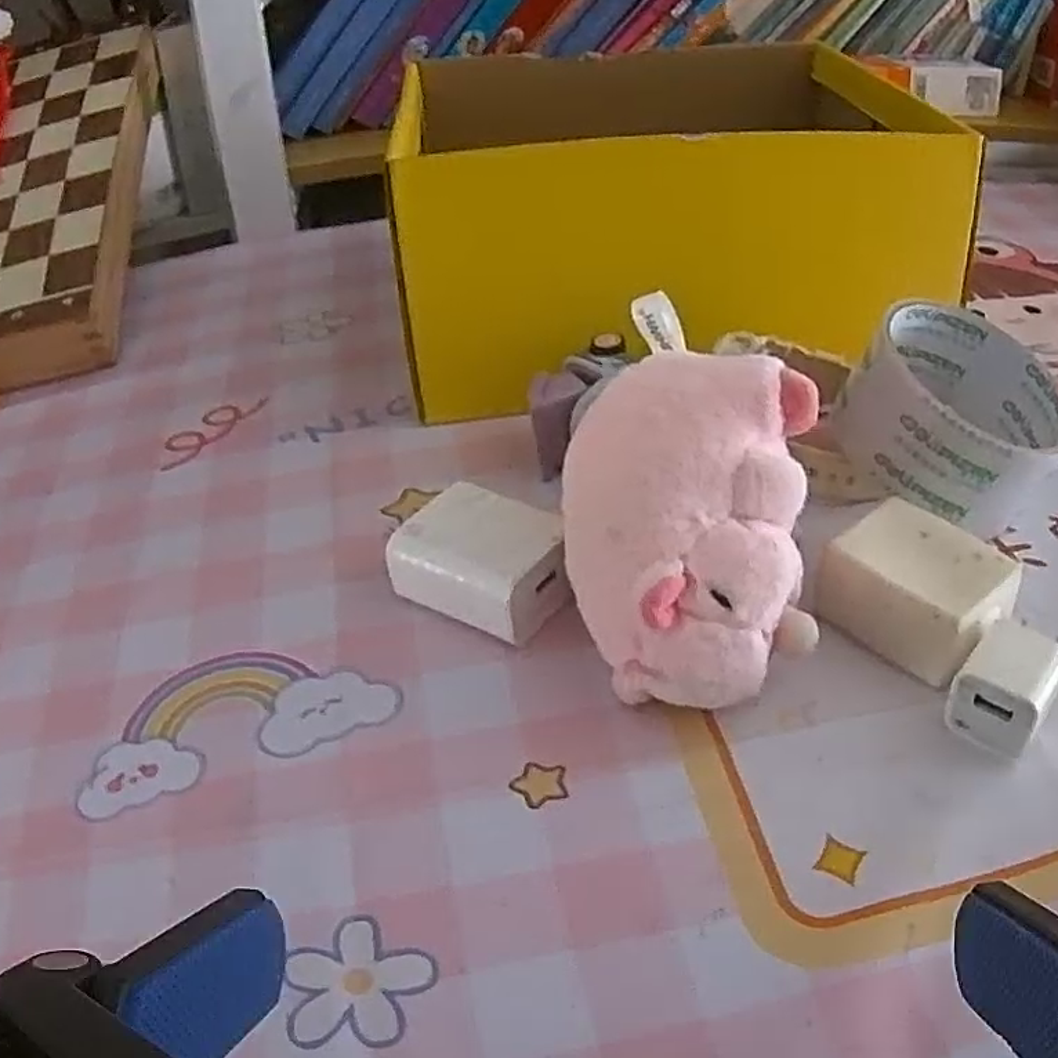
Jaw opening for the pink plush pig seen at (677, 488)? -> 65mm.
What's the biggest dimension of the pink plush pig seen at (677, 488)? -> 104mm.
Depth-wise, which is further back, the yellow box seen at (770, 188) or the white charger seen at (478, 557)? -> The yellow box.
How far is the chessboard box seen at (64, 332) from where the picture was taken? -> 453mm.
